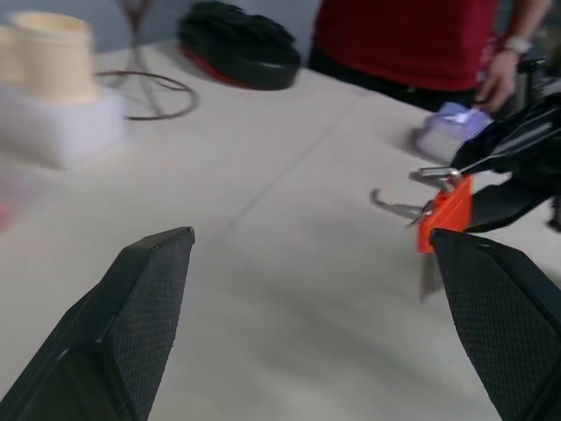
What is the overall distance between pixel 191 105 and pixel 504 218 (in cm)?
40.4

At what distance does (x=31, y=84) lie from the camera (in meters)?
0.285

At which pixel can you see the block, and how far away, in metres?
(448, 210), 0.137 metres

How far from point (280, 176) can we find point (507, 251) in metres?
0.312

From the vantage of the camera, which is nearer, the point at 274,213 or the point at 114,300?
the point at 114,300

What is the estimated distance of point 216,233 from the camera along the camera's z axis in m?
0.291

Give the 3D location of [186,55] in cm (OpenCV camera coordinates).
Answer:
(-16.9, -28.4, 61.8)

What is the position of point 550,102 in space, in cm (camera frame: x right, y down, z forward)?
(12.4, -5.1, 15.6)

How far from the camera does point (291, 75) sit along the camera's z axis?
0.606m

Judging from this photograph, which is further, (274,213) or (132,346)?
(274,213)

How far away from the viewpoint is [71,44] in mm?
282

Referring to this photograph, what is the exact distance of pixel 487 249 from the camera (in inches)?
3.04

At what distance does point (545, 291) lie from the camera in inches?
2.50

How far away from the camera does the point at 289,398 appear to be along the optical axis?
196 mm

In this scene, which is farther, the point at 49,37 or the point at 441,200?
the point at 49,37

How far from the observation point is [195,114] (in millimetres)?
451

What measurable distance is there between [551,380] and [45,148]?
371 millimetres
